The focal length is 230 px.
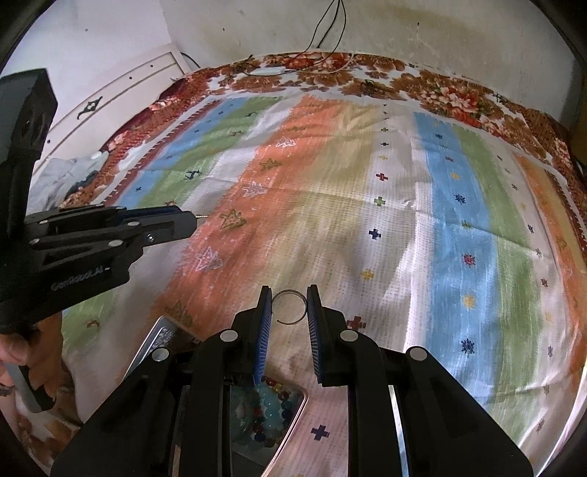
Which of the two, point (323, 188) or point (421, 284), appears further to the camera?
point (323, 188)

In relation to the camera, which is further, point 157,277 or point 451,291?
point 157,277

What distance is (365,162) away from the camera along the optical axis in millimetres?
358

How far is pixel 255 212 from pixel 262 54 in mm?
976

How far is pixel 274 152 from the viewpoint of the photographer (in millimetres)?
404

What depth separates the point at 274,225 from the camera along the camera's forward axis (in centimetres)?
30.2

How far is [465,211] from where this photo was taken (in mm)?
277

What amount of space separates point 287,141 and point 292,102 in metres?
0.213

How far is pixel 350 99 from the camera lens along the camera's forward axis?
53.6 cm

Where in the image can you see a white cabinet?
[121, 95]

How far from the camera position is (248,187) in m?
0.356

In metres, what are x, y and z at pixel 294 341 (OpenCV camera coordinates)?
(0.002, 0.101, 0.211)

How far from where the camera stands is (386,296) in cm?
22.6

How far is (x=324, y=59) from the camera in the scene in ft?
2.324

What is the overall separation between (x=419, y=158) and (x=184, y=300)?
0.446 metres

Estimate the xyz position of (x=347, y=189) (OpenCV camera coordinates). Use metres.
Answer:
(0.082, -0.076, 0.323)

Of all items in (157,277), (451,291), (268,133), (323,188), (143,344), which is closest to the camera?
(143,344)

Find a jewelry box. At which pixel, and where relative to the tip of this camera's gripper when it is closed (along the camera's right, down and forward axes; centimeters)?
[271,414], offset (-2.0, 12.1, 3.0)

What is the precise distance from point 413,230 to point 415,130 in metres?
0.317

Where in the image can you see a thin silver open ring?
(290, 306)
